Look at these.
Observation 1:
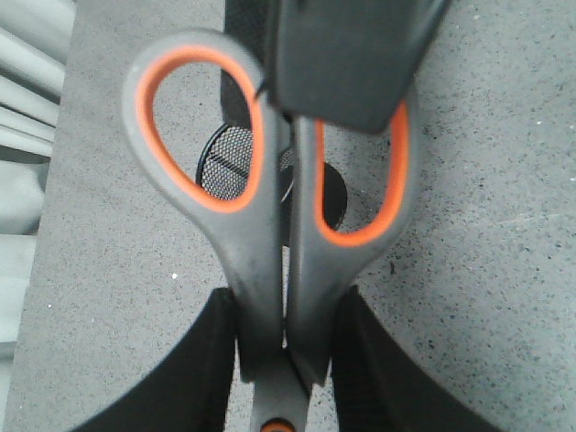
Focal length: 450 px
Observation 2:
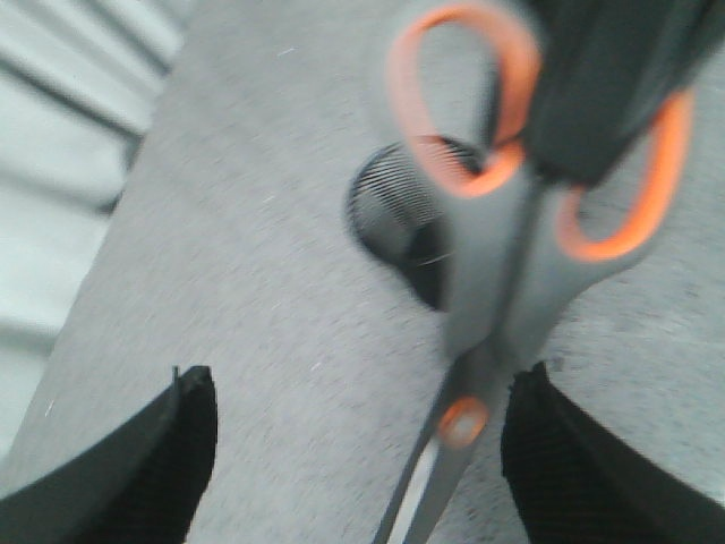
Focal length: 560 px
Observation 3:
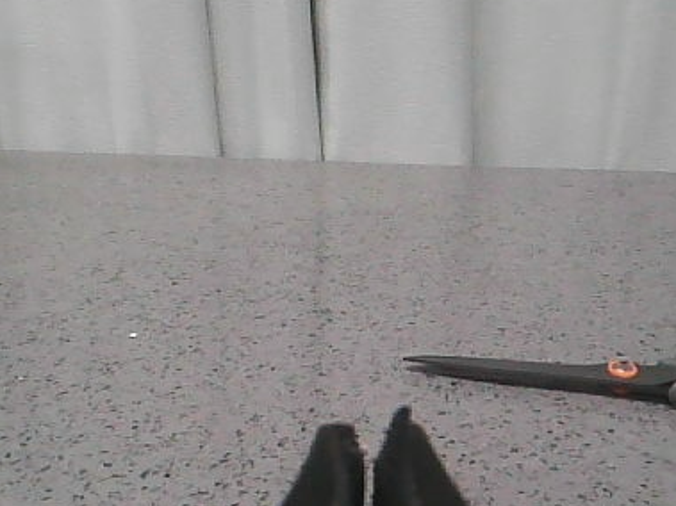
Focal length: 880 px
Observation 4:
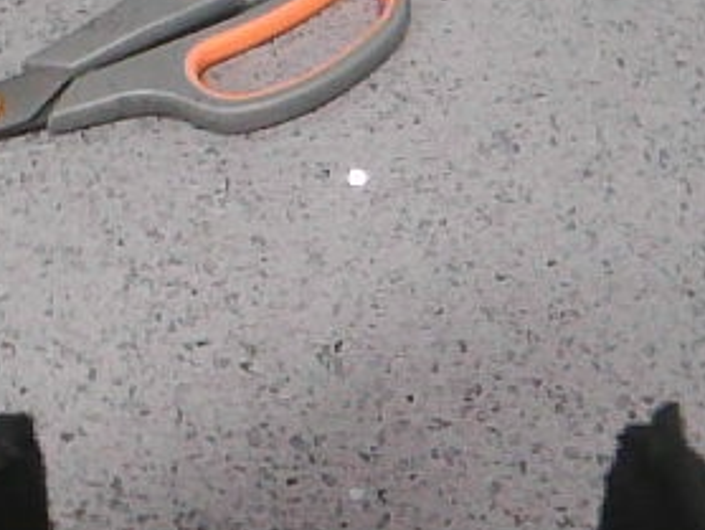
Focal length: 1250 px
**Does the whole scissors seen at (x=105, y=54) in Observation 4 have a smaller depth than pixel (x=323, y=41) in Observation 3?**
yes

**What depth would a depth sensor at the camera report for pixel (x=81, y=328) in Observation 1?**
19.1 in

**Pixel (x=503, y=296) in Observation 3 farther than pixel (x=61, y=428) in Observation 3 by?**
3.9 in

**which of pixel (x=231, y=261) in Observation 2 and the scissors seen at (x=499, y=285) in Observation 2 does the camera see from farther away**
pixel (x=231, y=261) in Observation 2

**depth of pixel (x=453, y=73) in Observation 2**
18.7 in

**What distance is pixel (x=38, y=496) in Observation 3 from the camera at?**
10.6 in

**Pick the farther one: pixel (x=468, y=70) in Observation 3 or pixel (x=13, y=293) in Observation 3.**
pixel (x=468, y=70) in Observation 3

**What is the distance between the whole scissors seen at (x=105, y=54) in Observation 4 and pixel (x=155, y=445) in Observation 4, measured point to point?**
4.2 in

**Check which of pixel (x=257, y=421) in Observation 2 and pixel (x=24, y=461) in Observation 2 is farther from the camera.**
pixel (x=24, y=461) in Observation 2

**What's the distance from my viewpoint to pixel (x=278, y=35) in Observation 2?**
23.1 in

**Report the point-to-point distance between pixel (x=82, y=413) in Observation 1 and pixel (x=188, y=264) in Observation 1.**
7.0 in

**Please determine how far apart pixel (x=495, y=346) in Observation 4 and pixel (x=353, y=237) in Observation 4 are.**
1.8 in

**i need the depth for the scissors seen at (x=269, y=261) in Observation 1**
4.3 in

